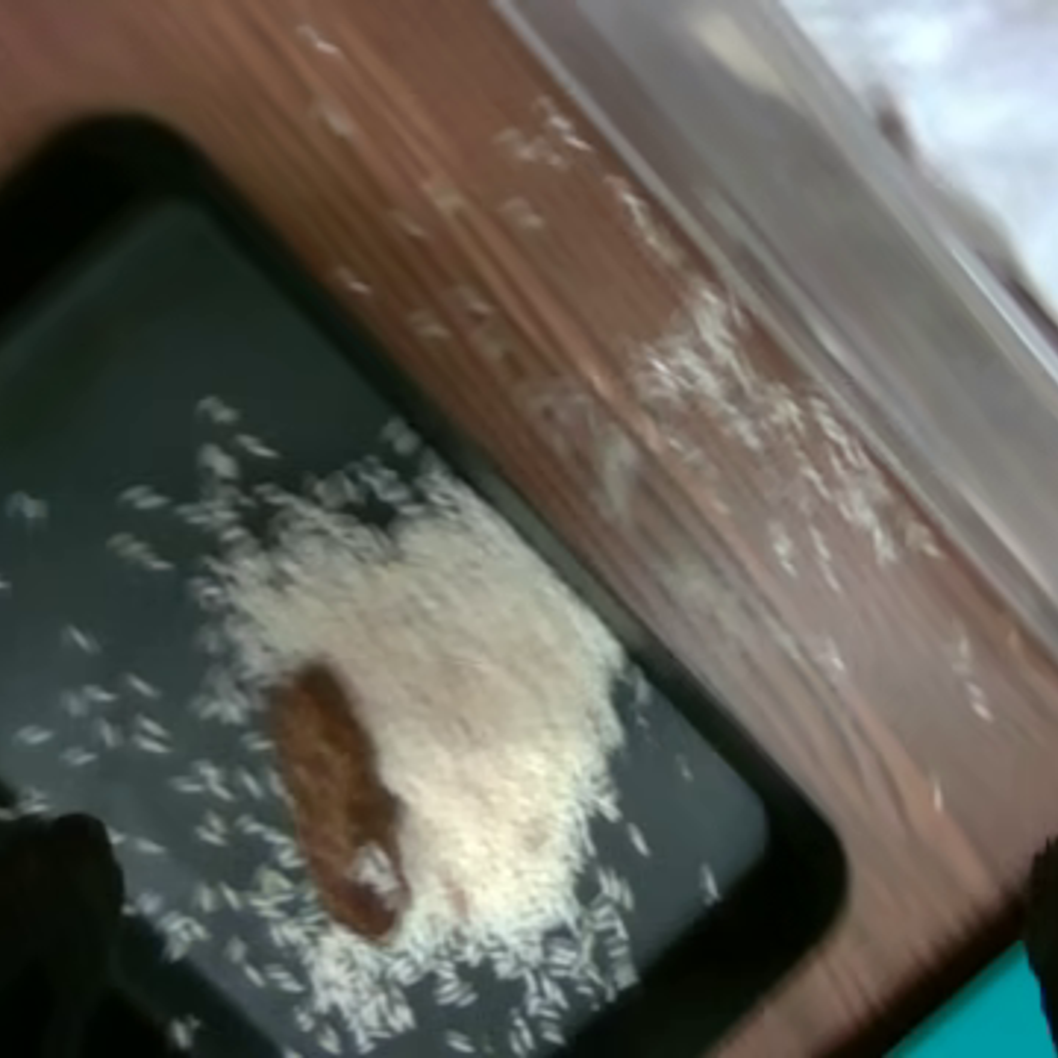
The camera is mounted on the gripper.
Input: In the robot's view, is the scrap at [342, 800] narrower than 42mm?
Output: yes
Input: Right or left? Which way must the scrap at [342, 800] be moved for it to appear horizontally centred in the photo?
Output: right
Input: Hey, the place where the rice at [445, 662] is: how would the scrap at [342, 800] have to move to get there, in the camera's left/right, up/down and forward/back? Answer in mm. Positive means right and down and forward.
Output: 28, -38, 2
